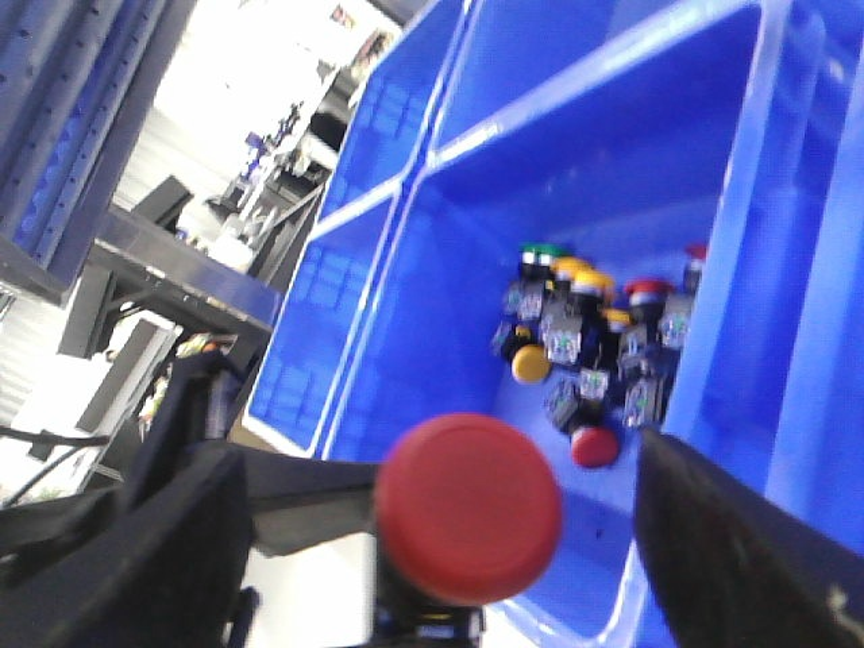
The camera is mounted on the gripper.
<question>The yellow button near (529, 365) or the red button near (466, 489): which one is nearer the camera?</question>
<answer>That would be the red button.</answer>
